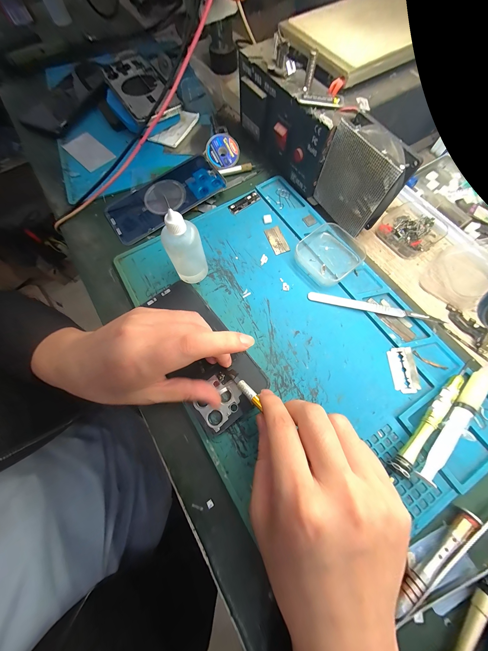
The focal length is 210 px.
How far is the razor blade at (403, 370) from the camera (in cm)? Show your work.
Opposite edges: (398, 347), (409, 394)
Real span ≈ 4.6 cm
Apparent span = √((409 − 398)² + (394 − 347)²) = 48 px
Depth = focal length × real span ÷ apparent span = 210 × 4.6 ÷ 48 = 20.1 cm
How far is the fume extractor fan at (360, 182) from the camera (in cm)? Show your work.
Opposite edges: (389, 131), (325, 212)
Real span ≈ 11.1 cm
Apparent span = √((389 − 325)² + (212 − 131)²) = 103 px
Depth = focal length × real span ÷ apparent span = 210 × 11.1 ÷ 103 = 22.6 cm
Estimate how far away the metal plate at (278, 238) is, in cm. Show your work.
Opposite edges: (269, 228), (283, 253)
Real span ≈ 3.5 cm
Apparent span = √((283 − 269)² + (253 − 228)²) = 29 px
Depth = focal length × real span ÷ apparent span = 210 × 3.5 ÷ 29 = 25.3 cm
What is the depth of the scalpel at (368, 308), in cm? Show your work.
Opposite edges: (307, 295), (445, 322)
Real span ≈ 14.9 cm
Apparent span = √((445 − 307)² + (322 − 295)²) = 141 px
Depth = focal length × real span ÷ apparent span = 210 × 14.9 ÷ 141 = 22.2 cm
